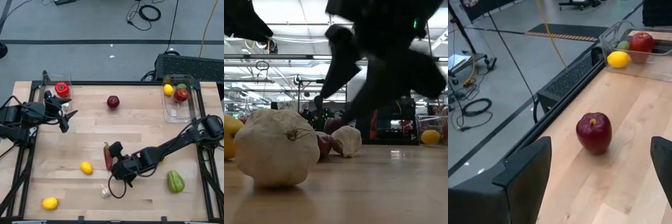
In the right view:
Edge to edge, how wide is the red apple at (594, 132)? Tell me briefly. Just about 2.7 in.
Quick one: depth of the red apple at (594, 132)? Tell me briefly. The depth is 14.5 in.
